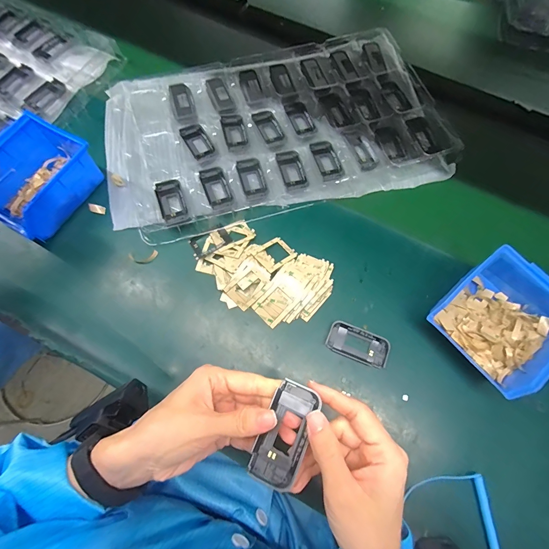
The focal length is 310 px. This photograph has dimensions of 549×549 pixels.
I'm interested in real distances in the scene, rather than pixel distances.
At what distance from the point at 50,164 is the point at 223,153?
9.98 inches

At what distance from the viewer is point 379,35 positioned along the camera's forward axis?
58.1 cm

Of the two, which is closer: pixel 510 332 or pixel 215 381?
pixel 215 381

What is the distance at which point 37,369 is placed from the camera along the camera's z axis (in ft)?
3.521

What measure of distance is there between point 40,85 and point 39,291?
34.8cm

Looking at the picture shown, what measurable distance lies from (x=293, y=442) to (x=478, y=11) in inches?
37.14

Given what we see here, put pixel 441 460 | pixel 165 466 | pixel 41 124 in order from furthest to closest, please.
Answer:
pixel 41 124 > pixel 441 460 > pixel 165 466

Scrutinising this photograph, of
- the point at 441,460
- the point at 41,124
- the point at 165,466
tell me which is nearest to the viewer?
the point at 165,466

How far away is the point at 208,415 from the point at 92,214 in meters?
0.356

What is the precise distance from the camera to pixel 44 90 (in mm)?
502

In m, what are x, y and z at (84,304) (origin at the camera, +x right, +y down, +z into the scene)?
(-0.253, 0.040, 0.416)

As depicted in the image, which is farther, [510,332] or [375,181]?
[375,181]

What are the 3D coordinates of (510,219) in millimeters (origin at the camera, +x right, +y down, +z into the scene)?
(373, -87, 492)

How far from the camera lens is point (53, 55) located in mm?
533

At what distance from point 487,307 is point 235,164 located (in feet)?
1.324

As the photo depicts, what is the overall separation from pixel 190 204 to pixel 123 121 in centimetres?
20.1

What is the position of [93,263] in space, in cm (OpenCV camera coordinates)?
(-25.3, -1.5, 43.6)

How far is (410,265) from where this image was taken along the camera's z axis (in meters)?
0.426

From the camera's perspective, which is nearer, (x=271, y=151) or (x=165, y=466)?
(x=165, y=466)

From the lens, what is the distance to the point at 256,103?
0.526 meters

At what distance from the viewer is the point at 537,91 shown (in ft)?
2.211

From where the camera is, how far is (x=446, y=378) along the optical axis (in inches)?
15.09

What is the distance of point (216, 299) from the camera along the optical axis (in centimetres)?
41.2
